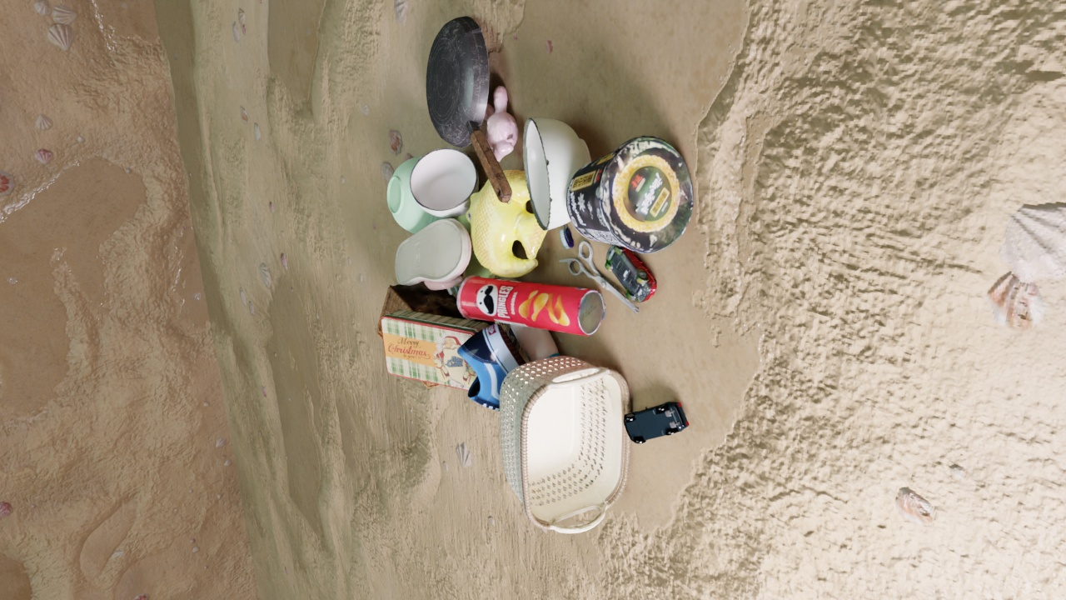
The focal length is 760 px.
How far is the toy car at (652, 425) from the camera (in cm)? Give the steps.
Edges: (626, 431), (685, 414)
Actual size parallel to the image plane ≈ 8.5 cm
Apparent size = √((685 − 626)² + (431 − 414)²) = 61 px
Depth = focal length × actual size / apparent size = 760 × 8.5 / 61 = 105.9 cm
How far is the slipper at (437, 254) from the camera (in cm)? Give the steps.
Edges: (395, 254), (471, 254)
Actual size parallel to the image plane ≈ 13.2 cm
Apparent size = 471 − 395 = 76 px
Depth = focal length × actual size / apparent size = 760 × 13.2 / 76 = 132.0 cm
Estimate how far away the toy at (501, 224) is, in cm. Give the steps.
Edges: (486, 182), (523, 276)
Actual size parallel to the image plane ≈ 15.6 cm
Apparent size = √((523 − 486)² + (276 − 182)²) = 101 px
Depth = focal length × actual size / apparent size = 760 × 15.6 / 101 = 117.4 cm
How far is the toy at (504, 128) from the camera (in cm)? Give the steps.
Edges: (494, 89), (512, 151)
Actual size parallel to the image plane ≈ 9.9 cm
Apparent size = √((512 − 494)² + (151 − 89)²) = 65 px
Depth = focal length × actual size / apparent size = 760 × 9.9 / 65 = 115.8 cm
